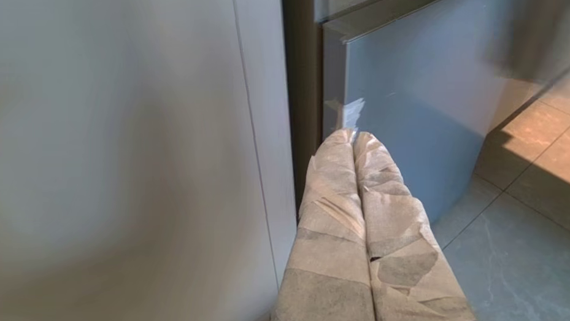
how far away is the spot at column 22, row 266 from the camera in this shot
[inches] ~18.1 inches.
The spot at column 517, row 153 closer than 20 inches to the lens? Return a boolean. False
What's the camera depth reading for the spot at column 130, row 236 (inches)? ~21.4 inches.
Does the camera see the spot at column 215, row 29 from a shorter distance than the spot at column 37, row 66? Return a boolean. False
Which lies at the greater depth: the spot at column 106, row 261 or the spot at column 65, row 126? The spot at column 106, row 261.
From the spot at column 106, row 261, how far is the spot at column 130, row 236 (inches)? ~1.7 inches.
